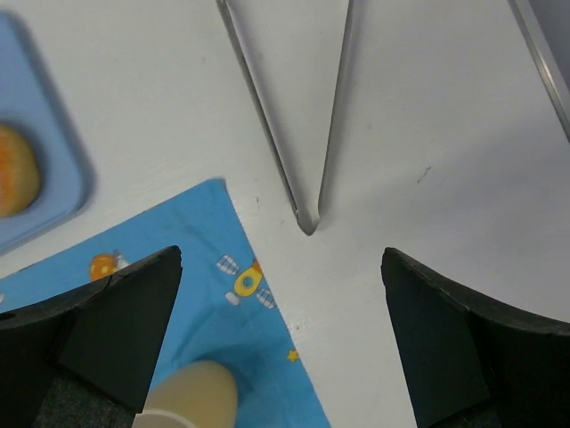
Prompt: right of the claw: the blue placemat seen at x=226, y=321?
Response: no

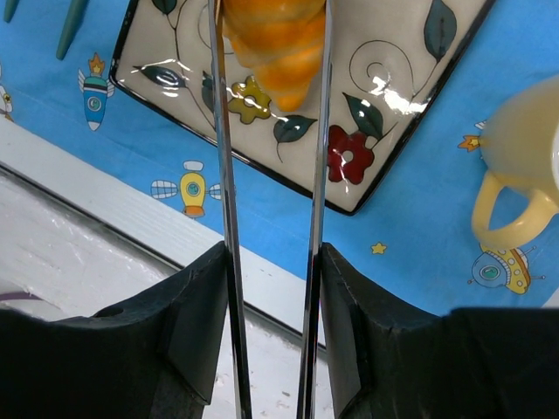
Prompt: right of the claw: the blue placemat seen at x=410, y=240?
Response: yes

